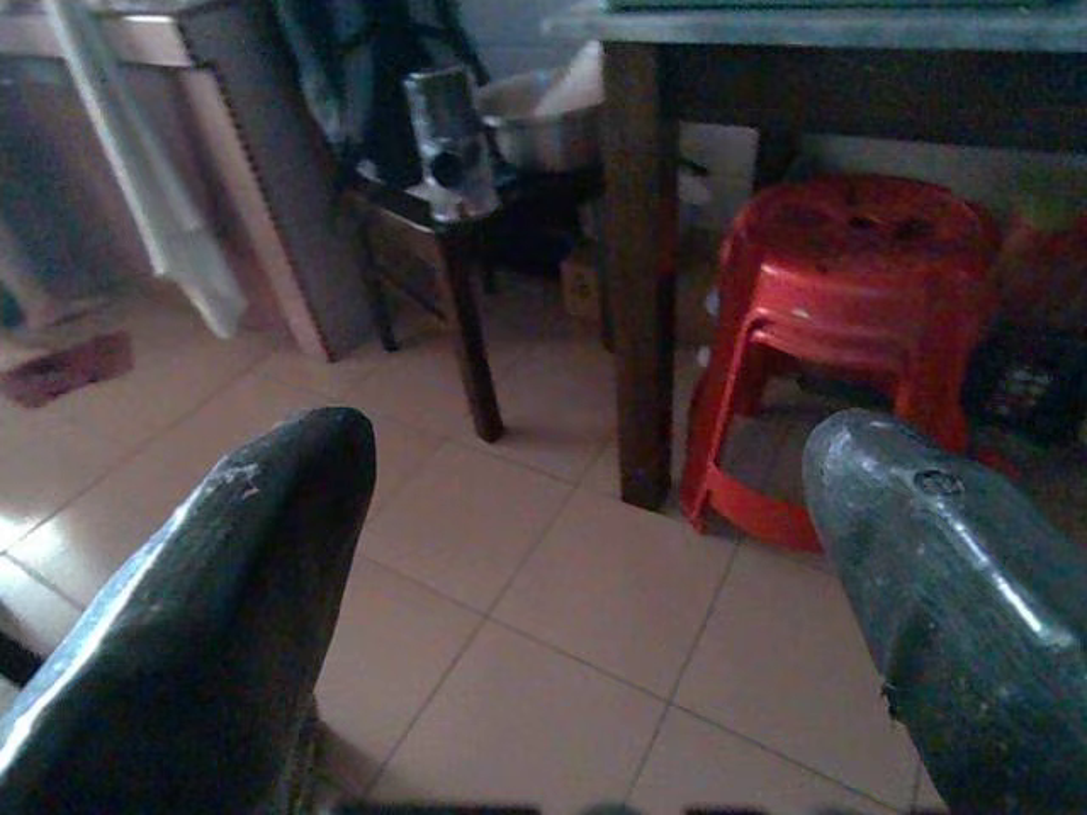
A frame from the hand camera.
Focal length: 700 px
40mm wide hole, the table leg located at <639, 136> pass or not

no

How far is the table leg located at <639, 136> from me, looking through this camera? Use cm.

~68.5cm

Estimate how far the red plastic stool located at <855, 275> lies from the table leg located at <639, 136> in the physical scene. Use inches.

~10.3in

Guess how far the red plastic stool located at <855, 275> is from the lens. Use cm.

~70.9cm

